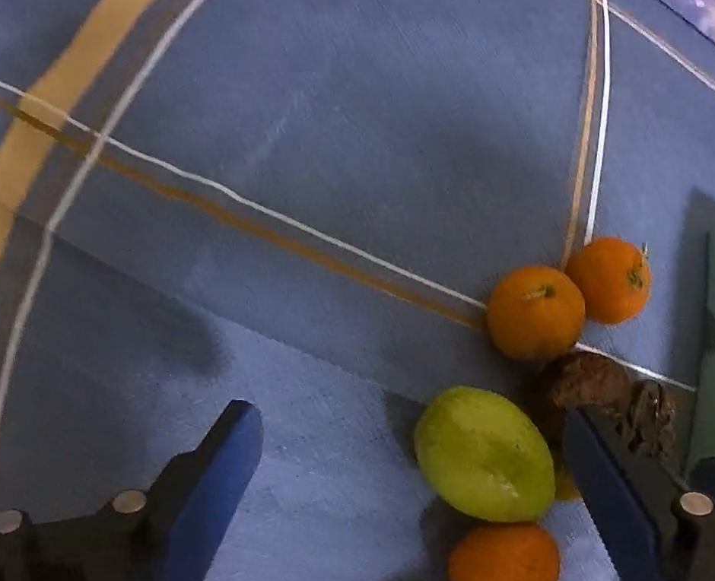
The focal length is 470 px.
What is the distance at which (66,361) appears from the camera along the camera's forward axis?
0.442 ft

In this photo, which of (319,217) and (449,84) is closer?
(319,217)

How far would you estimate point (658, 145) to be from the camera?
0.207 meters

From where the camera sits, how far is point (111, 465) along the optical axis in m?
0.131

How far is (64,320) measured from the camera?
137mm

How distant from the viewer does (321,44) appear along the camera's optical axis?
0.177m

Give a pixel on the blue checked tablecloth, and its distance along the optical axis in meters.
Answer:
(251, 109), 0.166 meters

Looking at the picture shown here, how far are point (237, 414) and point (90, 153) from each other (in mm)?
116

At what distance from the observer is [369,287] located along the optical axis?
0.161 metres

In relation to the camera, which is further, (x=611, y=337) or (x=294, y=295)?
(x=611, y=337)

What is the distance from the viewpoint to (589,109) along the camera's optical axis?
7.88 inches

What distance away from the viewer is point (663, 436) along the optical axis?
0.148m

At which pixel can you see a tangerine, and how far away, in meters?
(503, 571), 0.122 meters

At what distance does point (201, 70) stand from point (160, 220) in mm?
64

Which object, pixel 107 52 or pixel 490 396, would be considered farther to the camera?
pixel 107 52

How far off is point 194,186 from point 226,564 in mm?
129

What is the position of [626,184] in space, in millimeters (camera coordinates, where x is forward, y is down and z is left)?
(195, -51, -129)

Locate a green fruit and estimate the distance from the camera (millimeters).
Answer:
[483,463], 125 millimeters

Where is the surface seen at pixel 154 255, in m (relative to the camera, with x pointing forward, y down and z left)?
(0.148, -0.011, 0.069)

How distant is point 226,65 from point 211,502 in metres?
0.157
